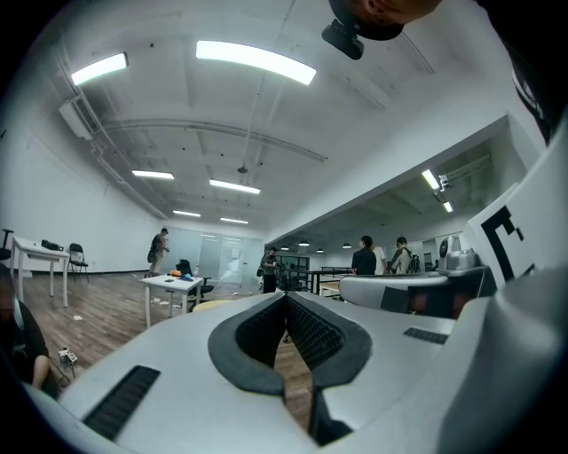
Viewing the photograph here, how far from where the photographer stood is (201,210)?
6209 mm

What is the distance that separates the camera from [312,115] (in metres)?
1.934

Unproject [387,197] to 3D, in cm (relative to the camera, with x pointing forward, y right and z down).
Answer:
(418.4, 374.9, -107.1)

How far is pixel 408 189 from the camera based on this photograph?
341.4 centimetres

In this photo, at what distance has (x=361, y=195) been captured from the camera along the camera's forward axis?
6.148 feet

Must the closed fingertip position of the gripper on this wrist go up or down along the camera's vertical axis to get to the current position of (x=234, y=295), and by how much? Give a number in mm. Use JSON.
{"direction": "down", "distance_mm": 2210}

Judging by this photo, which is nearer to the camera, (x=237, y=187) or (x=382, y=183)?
(x=382, y=183)

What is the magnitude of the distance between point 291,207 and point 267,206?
210.6cm

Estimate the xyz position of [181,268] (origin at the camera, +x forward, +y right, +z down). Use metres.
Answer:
(2.534, -2.361, 0.957)

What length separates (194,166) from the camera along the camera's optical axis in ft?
11.397

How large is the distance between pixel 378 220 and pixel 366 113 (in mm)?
5747

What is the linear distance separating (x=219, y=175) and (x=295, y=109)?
10.341 ft

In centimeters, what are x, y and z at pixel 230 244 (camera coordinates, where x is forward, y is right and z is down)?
(646.7, -278.2, 91.2)

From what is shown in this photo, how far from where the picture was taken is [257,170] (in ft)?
12.290

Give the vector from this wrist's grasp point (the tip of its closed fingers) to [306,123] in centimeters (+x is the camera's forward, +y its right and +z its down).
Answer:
(199.1, 38.4, -194.9)

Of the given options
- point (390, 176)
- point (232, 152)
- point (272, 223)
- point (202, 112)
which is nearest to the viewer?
point (390, 176)

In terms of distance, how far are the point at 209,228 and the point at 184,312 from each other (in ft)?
18.678

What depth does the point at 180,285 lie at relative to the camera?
1.369m

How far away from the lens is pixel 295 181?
4185mm

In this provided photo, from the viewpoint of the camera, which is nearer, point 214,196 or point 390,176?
point 390,176

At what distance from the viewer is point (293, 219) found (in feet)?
13.687

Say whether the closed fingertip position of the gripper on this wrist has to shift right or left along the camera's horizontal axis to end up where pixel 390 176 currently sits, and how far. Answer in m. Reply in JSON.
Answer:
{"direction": "right", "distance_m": 1.353}

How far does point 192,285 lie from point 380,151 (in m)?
3.241

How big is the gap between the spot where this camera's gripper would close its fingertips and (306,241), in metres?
6.874

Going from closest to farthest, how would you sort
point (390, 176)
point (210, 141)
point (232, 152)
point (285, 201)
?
point (390, 176) → point (210, 141) → point (232, 152) → point (285, 201)

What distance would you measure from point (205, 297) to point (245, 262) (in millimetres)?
3348

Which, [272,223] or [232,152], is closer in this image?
[232,152]
